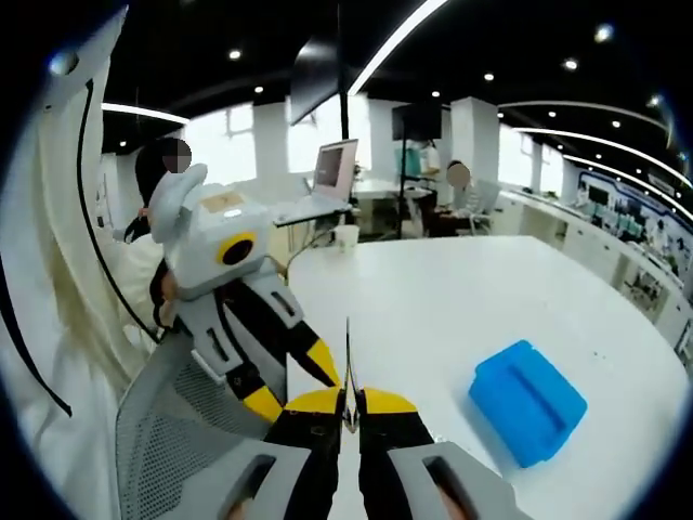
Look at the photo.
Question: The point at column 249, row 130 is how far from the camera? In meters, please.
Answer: About 3.494 m.

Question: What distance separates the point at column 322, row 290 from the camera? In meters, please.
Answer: Maybe 0.516 m.

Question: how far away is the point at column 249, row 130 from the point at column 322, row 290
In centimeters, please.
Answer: Around 457.6 cm.

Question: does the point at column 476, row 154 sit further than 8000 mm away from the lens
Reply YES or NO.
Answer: NO

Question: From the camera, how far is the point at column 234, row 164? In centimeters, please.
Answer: 374.2 cm from the camera.

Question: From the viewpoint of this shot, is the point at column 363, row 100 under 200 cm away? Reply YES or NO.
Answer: NO

